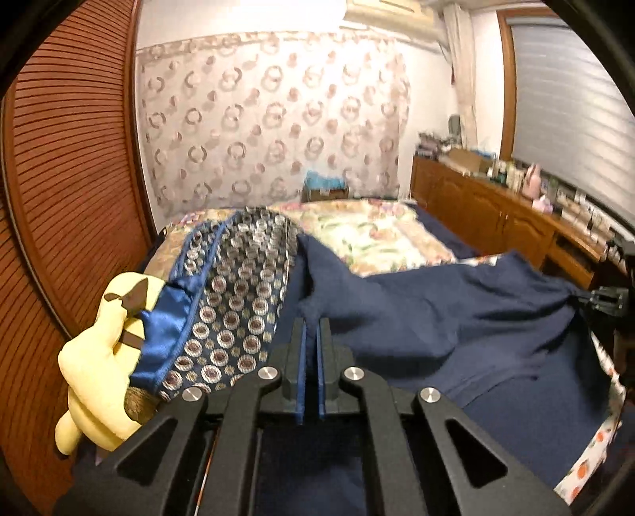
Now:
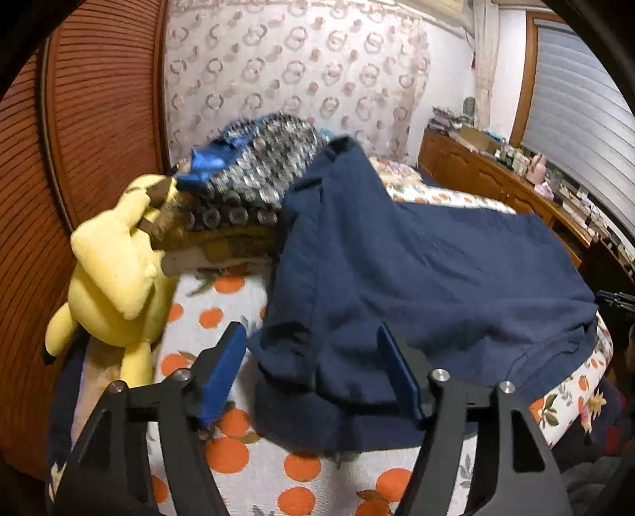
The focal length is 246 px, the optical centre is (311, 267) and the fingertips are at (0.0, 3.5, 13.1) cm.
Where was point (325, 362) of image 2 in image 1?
out of view
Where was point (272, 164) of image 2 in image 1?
[233, 323]
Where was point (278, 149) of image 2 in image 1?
[241, 290]
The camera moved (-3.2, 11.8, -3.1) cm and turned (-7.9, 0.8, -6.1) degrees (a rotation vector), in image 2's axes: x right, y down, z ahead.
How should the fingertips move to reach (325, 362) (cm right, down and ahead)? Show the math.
Same point in image 1: out of view, so can't triangulate
Depth: about 12.8 cm
Right of the camera: about 0.8 cm
Down from the camera: about 5.2 cm
From the fingertips = (right, down, depth) - fingertips = (0.8, 5.2, 12.8) - (0.0, 3.5, 13.1) = (0.8, 1.7, -0.3) cm
Would closing now pinch that exact spot? maybe
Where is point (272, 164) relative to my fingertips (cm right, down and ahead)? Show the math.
Same point in image 1: (233, 323)
Lens distortion: too large to triangulate
Depth: about 23.2 cm
Right of the camera: about -4.0 cm
Down from the camera: about -10.6 cm
From the fingertips = (right, down, depth) - fingertips = (-4.0, -10.6, 23.2) - (0.0, 3.5, 13.1) = (-4.0, -14.1, 10.1) cm
Would closing now pinch that exact spot? no
